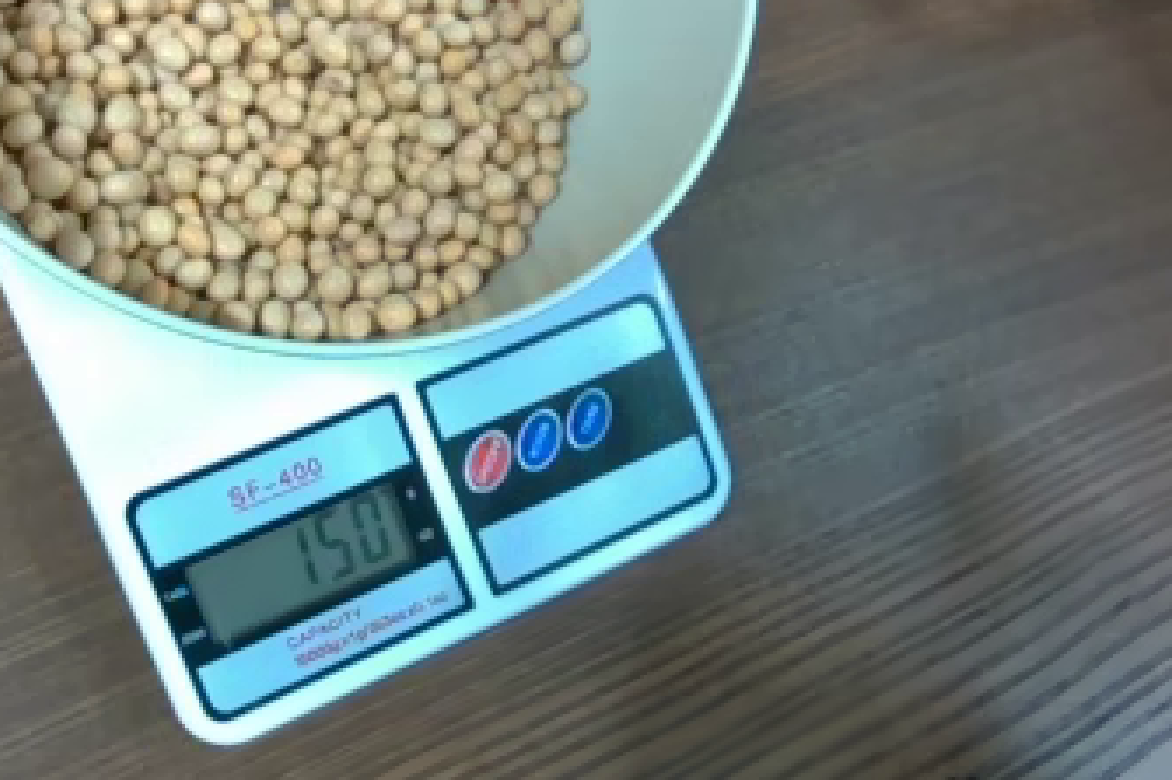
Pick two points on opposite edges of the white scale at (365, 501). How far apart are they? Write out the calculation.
Actual size ~ 15.0 cm
Opposite edges: (91, 500), (660, 273)
Apparent size = sqrt((660 - 91)**2 + (500 - 273)**2) = 613 px
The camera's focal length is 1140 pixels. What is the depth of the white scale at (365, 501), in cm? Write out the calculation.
Distance from the camera = focal length * actual size / apparent size = 1140 * 15.0 / 613 = 27.9 cm
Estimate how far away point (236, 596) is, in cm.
25.9
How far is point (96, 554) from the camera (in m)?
0.269
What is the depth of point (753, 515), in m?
0.314
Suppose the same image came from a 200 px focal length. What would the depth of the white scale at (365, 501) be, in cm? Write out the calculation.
Distance from the camera = focal length * actual size / apparent size = 200 * 15.0 / 613 = 4.9 cm
